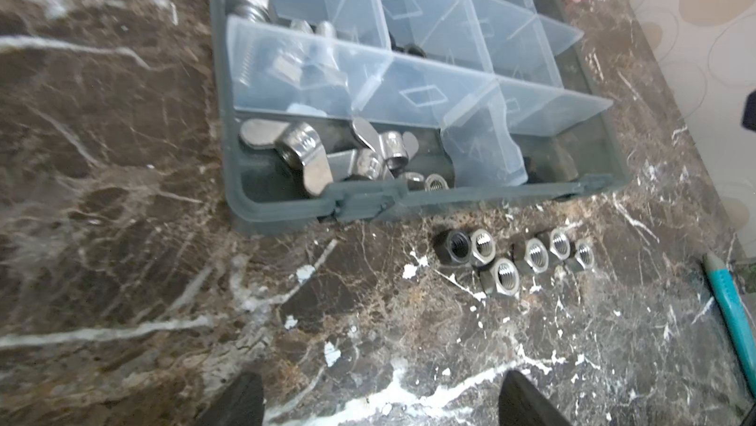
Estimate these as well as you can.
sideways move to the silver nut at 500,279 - Right 8.7 cm
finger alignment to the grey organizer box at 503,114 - Right 7.5 cm and up 5.1 cm
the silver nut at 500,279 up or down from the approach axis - Down
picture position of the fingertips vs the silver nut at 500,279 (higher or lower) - Lower
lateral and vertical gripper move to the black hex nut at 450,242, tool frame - Right 4.8 cm and down 2.2 cm
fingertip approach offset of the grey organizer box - 12.6 cm
